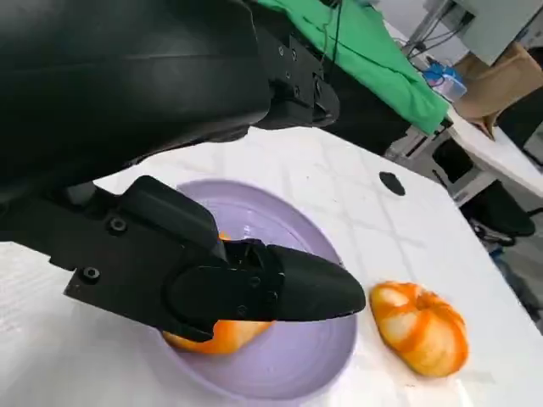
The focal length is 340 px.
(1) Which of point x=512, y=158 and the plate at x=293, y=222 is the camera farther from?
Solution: point x=512, y=158
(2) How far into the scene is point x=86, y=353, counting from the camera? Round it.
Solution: 8 in
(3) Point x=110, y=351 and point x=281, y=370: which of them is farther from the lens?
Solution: point x=281, y=370
